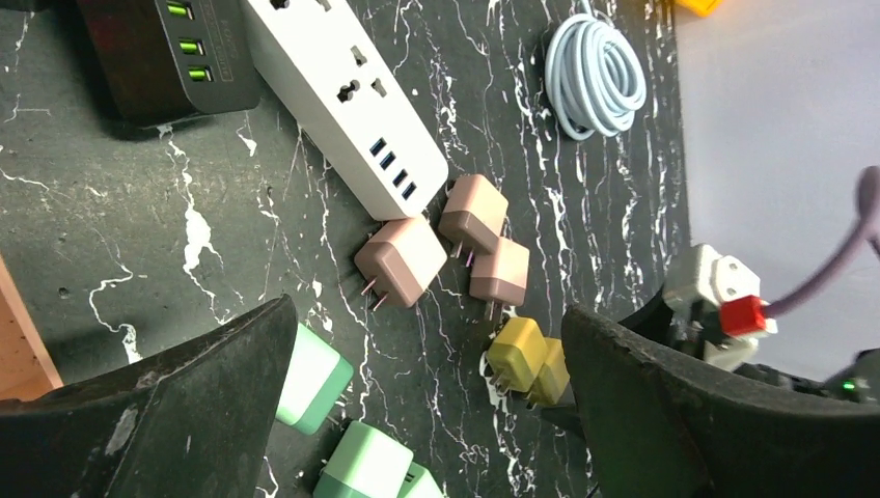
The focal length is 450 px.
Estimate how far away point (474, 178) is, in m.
0.311
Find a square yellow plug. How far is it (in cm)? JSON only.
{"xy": [518, 350], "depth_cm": 34.1}
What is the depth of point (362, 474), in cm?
24.1
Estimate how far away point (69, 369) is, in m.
0.174
